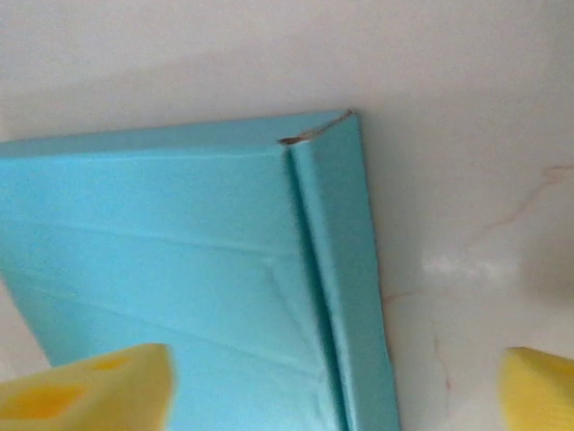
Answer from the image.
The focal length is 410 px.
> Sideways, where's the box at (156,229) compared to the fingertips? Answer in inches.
left: 2.1
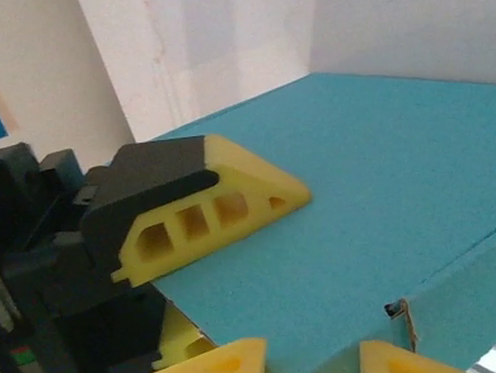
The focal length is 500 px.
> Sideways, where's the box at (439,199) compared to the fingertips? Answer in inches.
right: 1.3
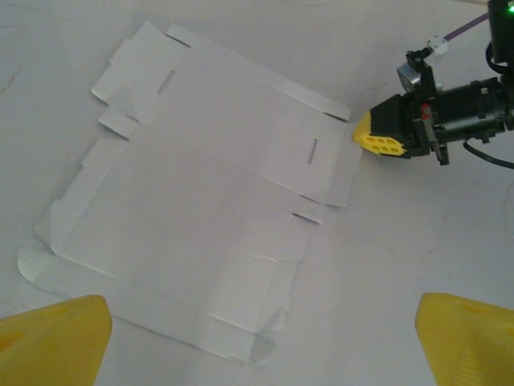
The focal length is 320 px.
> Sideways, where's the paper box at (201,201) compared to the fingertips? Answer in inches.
left: 2.4
